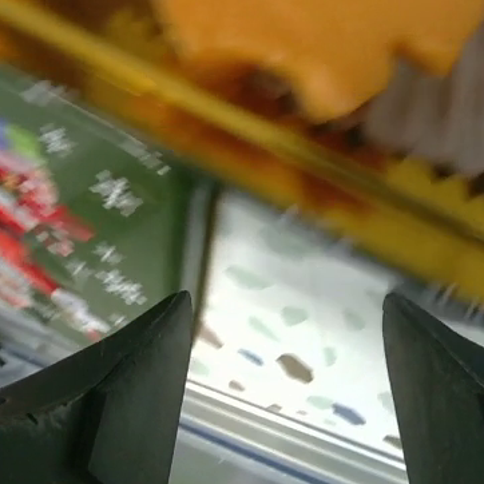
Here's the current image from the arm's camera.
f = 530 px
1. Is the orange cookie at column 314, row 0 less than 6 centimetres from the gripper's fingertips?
Nope.
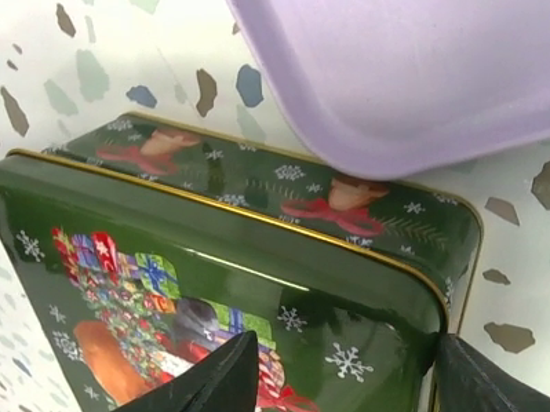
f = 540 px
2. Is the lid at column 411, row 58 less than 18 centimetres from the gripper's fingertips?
Yep.
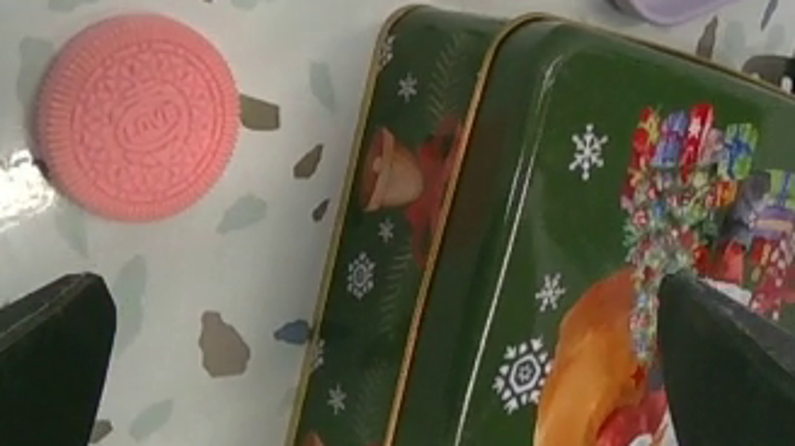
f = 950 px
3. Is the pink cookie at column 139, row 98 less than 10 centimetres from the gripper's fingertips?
Yep.
